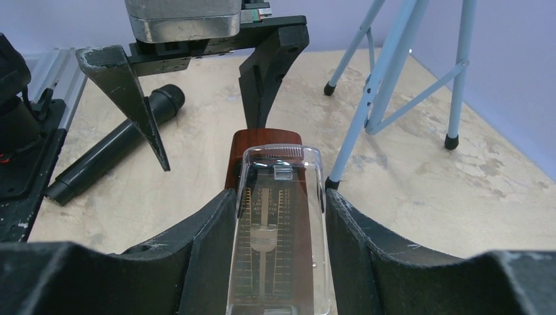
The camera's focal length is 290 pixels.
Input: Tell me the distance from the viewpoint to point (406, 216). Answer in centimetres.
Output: 36.7 centimetres
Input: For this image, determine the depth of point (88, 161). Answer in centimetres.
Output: 35.6 centimetres
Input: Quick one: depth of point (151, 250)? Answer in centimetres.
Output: 7.1 centimetres
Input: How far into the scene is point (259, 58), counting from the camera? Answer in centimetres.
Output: 20.5 centimetres
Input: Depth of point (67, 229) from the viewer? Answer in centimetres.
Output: 32.1 centimetres
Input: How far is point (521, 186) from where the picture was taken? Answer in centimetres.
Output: 41.6 centimetres
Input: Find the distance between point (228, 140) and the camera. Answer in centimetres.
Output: 44.1 centimetres
